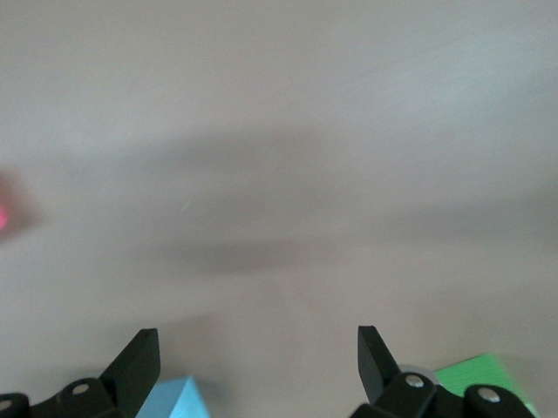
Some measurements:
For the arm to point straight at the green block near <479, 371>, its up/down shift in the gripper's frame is 10.4 centimetres down.
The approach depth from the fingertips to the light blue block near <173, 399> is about 15.8 centimetres.
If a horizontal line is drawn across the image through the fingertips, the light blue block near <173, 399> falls below it.
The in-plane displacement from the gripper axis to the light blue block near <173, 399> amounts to 9.6 centimetres left and 15.0 centimetres down.
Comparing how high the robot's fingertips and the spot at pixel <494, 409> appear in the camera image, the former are higher.
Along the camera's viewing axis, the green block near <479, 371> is 30.6 centimetres out.
